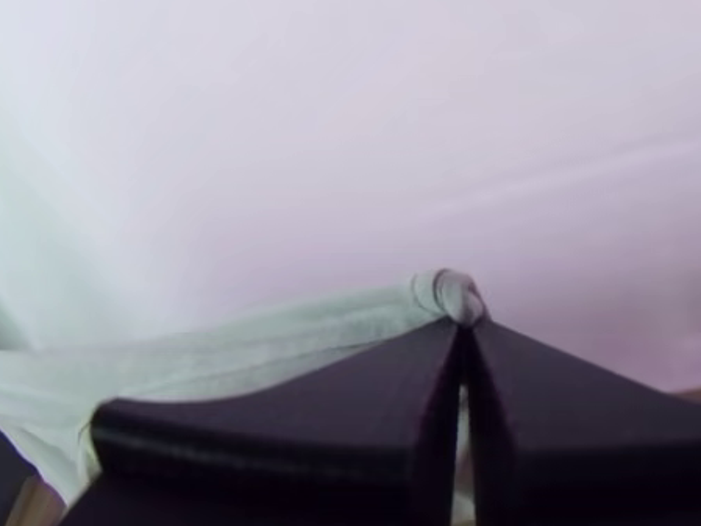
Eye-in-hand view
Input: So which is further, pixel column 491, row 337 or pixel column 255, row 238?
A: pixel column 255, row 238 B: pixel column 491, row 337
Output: A
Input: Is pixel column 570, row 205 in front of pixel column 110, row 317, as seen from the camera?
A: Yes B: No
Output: A
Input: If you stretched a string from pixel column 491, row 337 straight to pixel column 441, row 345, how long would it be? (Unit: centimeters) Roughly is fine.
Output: 1 cm
